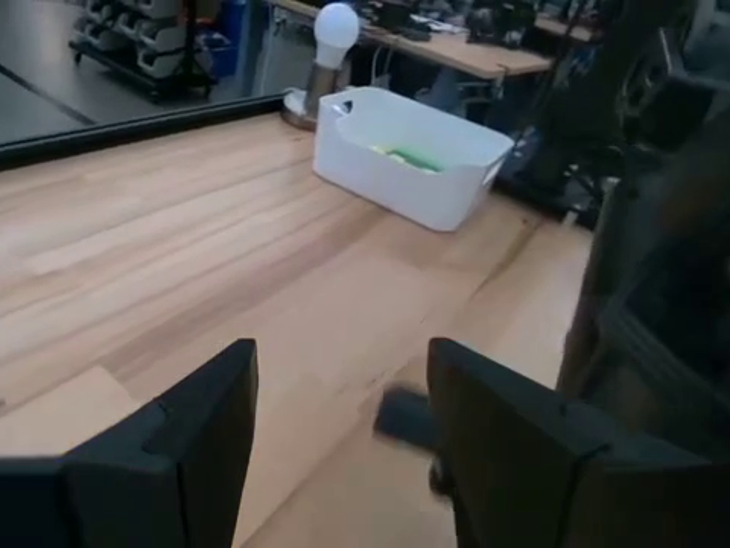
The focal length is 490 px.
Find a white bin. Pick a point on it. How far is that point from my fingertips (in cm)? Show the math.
Where the fingertips would meet: at (347, 365), depth ≈ 11.0 cm
White bin: at (387, 122), depth ≈ 61.9 cm
Ahead = object depth − fingertip depth = 61.9 − 11.0 = 50.9 cm
Right of the fingertips ≈ 9.6 cm
Down from the fingertips ≈ -21.5 cm
Total distance = √(ahead² + right² + down²) = √(50.9² + 9.6² + (-21.5)²) = 56.1 cm
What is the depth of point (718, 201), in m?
0.122
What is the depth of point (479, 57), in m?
1.909
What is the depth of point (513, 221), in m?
0.576
